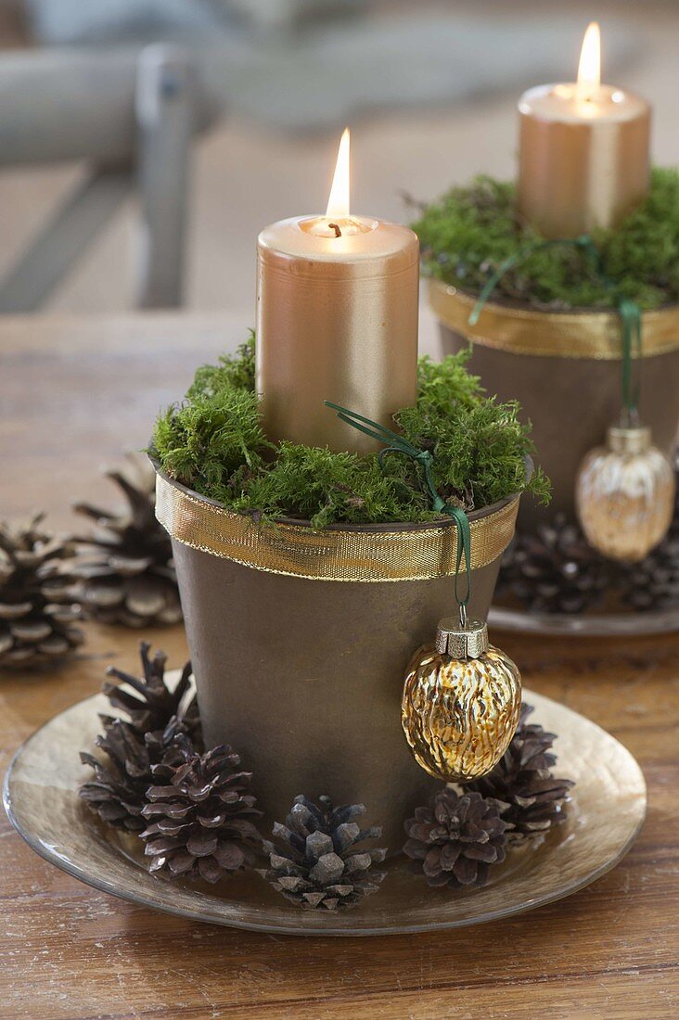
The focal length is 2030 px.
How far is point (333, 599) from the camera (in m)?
0.712
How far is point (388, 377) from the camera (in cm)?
73.1
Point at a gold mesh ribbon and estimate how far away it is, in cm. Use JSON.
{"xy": [330, 541], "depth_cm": 70.0}
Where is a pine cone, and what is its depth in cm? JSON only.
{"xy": [138, 740], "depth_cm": 78.6}
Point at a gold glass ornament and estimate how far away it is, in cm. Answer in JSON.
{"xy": [460, 702], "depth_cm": 71.5}
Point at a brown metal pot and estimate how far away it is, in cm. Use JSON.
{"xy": [318, 643], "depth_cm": 72.0}
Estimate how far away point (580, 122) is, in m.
0.947
